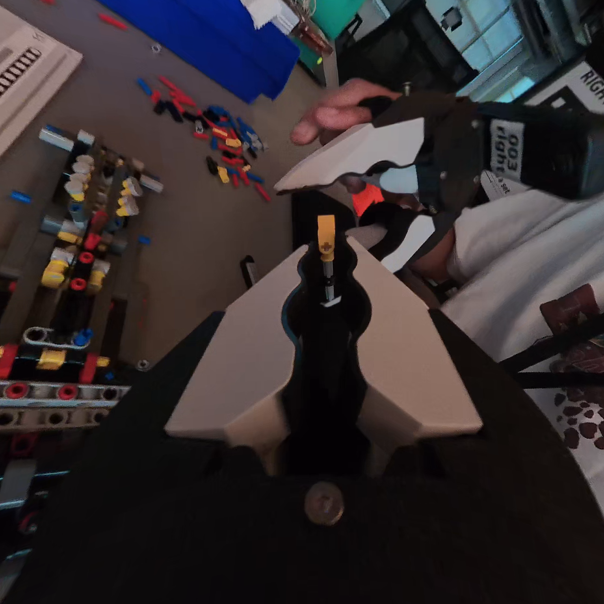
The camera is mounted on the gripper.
The actual distance between the surface at (581, 362) and the surface at (269, 322) is close to 12.9 in.
Measured from the camera, the farther of the surface at (402, 419) and the surface at (269, 322) is the surface at (269, 322).
As far as I can tell, the surface at (147, 426) is 2.7 in from the camera.
Between the surface at (581, 362) and the surface at (100, 437), the lens is nearest to the surface at (100, 437).
